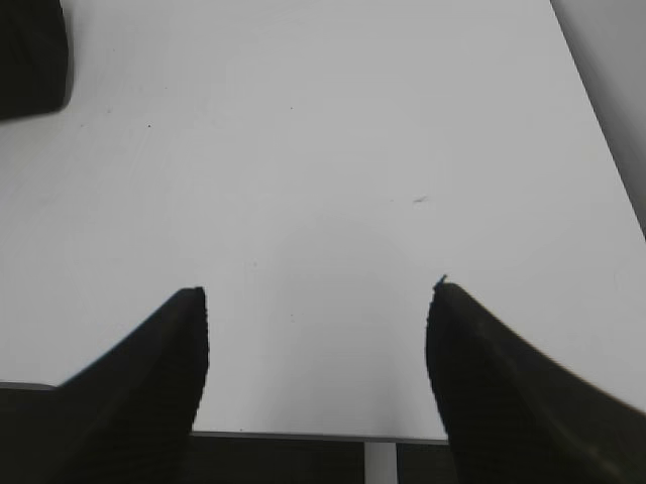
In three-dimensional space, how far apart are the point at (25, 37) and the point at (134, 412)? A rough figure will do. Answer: 39cm
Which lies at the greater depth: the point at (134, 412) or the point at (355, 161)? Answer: The point at (355, 161)
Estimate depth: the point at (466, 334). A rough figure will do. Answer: 10cm
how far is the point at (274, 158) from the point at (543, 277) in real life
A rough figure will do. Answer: 22cm
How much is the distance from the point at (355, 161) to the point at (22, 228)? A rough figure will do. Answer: 25cm
